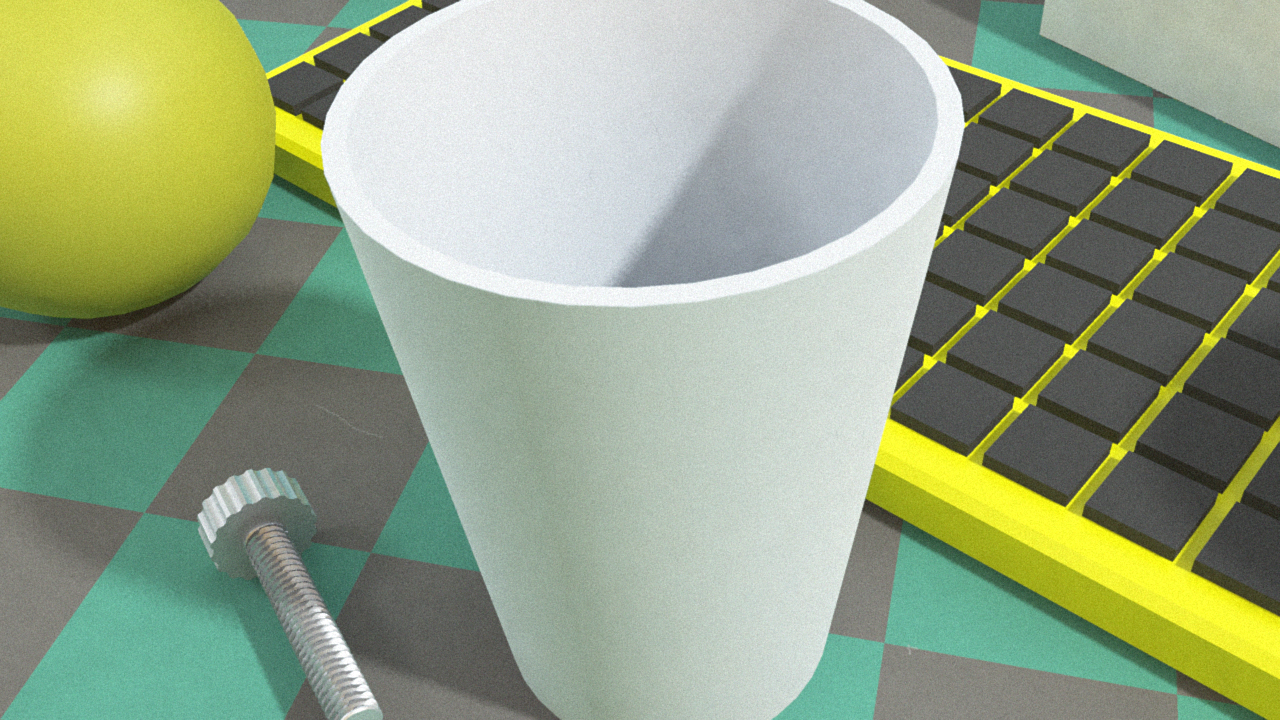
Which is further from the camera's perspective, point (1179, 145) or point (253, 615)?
point (1179, 145)

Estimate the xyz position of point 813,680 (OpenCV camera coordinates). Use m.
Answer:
(0.028, 0.053, 0.223)

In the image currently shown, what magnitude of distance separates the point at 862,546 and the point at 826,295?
0.108m

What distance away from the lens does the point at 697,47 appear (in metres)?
0.200

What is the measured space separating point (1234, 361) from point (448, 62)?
0.155 metres

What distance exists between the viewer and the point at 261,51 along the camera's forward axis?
39.2 cm

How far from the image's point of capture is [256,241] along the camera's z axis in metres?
0.322

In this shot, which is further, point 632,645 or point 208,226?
point 208,226

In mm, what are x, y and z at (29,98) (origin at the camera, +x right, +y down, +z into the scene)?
(-113, -48, 251)

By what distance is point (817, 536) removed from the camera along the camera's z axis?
0.184m

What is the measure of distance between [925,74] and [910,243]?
0.098 ft

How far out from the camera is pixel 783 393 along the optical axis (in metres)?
0.154

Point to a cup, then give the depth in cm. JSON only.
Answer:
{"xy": [654, 411], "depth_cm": 15.1}

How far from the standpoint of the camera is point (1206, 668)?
0.214 meters

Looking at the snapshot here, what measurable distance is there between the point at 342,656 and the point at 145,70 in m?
0.121

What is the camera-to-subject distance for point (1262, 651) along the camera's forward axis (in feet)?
0.677

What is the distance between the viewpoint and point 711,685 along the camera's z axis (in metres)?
0.200

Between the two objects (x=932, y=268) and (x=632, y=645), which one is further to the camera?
(x=932, y=268)
